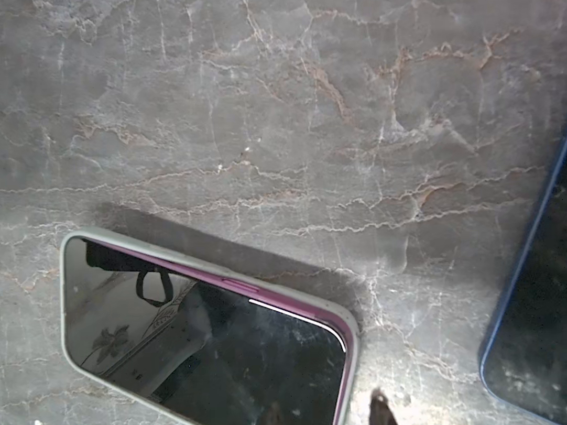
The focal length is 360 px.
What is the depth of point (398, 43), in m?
0.135
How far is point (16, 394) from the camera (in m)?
0.217
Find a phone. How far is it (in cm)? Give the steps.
Pixel: (210, 343)
Edge pixels: (175, 417), (223, 268)
Size in the image = √((223 − 175)² + (417 − 268)²) = 157 px
True size ≈ 7.6 cm
Distance = focal length × true size ÷ size in the image = 360 × 7.6 ÷ 157 = 17.4 cm
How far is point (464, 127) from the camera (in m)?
0.132
